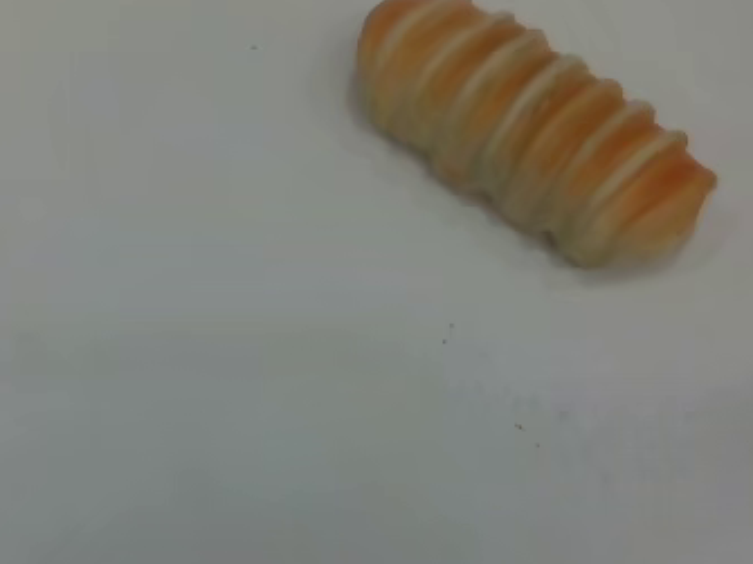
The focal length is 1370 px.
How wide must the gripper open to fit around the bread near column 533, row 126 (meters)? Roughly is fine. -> That'd be about 0.06 meters.
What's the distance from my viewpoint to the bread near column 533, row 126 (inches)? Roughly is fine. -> Roughly 19 inches from the viewpoint.
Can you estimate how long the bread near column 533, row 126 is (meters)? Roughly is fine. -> Around 0.15 meters long.
